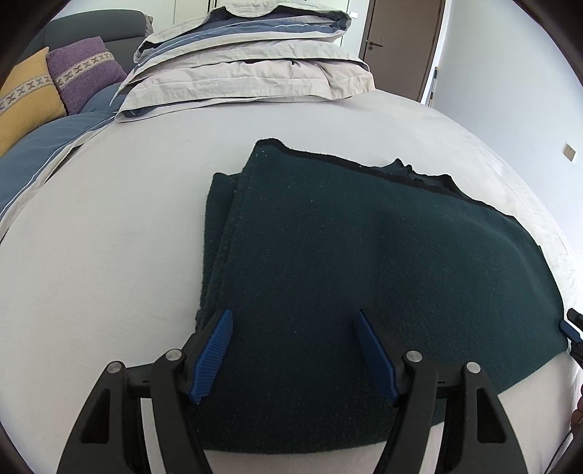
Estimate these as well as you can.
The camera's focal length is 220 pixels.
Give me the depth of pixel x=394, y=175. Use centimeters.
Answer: 23.5 cm, roughly.
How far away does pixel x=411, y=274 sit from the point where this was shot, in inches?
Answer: That's 5.7 in.
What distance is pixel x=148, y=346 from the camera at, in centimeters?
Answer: Somewhere near 11.1 cm.
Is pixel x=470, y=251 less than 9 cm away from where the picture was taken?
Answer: No
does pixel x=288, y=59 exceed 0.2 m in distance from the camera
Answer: Yes
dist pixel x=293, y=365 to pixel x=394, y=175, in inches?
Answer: roughly 9.1 in
